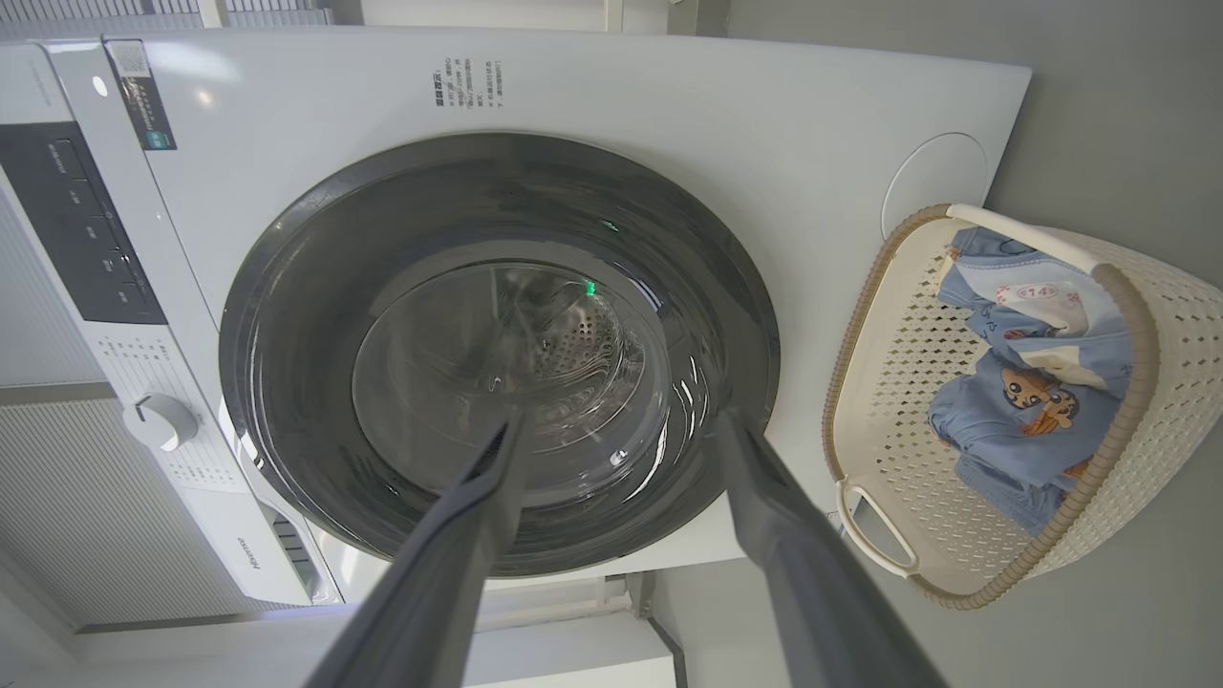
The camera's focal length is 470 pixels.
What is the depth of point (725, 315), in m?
0.39
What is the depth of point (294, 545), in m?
0.50
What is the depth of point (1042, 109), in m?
0.38
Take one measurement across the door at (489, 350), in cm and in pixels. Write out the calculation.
Real size ≈ 43.9 cm
Opposite edges: (229, 305), (773, 400)
Size in pixels = √((773 − 229)² + (400 − 305)²) = 552 px
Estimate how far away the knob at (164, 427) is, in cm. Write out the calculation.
Real size ≈ 5.3 cm
Opposite edges: (142, 396), (179, 447)
Size in pixels = √((179 − 142)² + (447 − 396)²) = 63 px
Depth = focal length × real size ÷ size in pixels = 470 × 5.3 ÷ 63 = 39.5 cm
